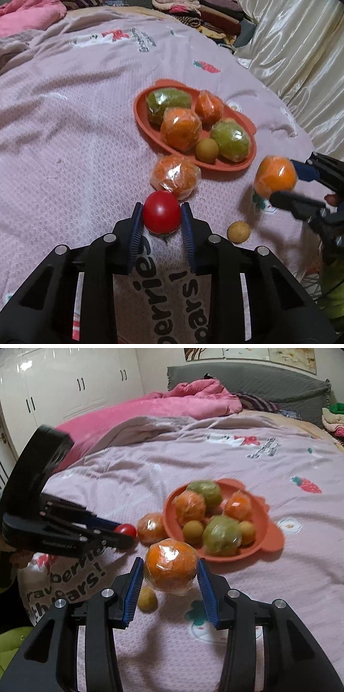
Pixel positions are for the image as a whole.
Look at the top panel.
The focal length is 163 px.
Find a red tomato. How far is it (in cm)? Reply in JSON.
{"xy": [161, 213], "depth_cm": 10.8}
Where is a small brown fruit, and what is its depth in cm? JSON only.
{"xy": [239, 232], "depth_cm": 13.6}
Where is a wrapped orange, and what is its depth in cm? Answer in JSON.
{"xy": [174, 176], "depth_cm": 12.8}
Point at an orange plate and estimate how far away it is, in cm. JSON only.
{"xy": [140, 116], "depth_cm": 16.9}
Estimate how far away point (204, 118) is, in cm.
19.0
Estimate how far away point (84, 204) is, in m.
0.114
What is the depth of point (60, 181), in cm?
11.7
